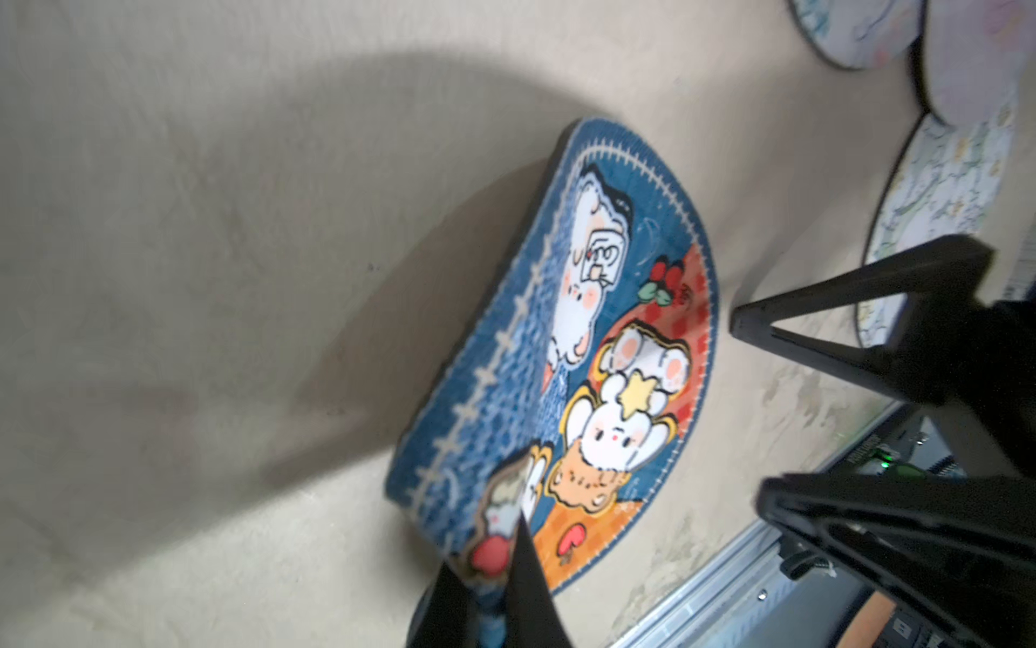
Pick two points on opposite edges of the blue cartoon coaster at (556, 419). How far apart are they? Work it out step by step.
Actual span ≈ 12.8 cm
Edge pixels: (467, 583), (679, 186)
Span in pixels = √((679 - 467)² + (583 - 186)²) = 450 px
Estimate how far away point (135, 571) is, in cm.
8.8
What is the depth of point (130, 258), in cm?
7.1
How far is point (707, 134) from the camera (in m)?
0.13
